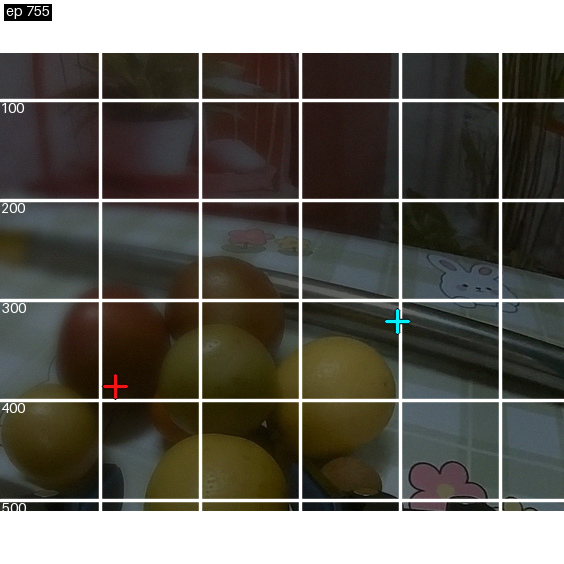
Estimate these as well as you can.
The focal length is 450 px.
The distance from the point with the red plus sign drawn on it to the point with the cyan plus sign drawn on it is 16 cm.
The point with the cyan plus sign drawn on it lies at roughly 27 cm from the camera.
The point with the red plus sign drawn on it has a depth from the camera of 20 cm.
